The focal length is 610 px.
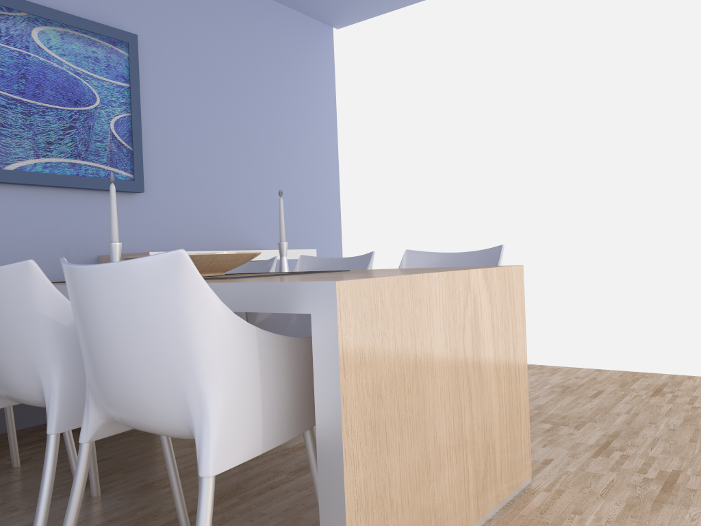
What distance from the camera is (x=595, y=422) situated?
2.67m

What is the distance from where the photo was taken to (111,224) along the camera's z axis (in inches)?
74.2

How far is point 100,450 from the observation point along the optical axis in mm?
2563

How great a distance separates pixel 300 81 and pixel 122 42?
5.19 ft

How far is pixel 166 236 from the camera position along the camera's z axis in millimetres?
3667

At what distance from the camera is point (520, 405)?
1952mm

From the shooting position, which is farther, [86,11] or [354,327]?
[86,11]

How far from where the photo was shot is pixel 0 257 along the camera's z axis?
291cm

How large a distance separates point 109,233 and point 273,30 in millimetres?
2055

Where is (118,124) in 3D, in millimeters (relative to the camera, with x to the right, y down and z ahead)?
(-1283, -767, 3361)

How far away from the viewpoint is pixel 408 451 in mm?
1403

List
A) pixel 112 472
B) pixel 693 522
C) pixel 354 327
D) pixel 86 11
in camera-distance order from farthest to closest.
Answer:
1. pixel 86 11
2. pixel 112 472
3. pixel 693 522
4. pixel 354 327

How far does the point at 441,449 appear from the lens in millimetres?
1526

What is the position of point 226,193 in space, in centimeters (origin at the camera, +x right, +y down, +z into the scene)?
(-83, -46, 406)

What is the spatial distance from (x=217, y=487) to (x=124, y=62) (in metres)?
2.44

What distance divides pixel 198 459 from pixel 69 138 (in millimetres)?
2512

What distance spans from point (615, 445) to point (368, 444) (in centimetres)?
149

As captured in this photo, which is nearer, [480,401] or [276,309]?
[276,309]

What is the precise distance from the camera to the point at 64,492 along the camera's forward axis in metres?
2.09

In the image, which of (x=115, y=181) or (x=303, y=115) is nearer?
(x=115, y=181)

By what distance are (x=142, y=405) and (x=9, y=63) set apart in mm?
2424

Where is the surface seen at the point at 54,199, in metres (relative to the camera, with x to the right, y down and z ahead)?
(-1.53, -0.33, 3.13)

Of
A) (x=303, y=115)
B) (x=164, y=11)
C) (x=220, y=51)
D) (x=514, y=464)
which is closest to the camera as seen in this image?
(x=514, y=464)
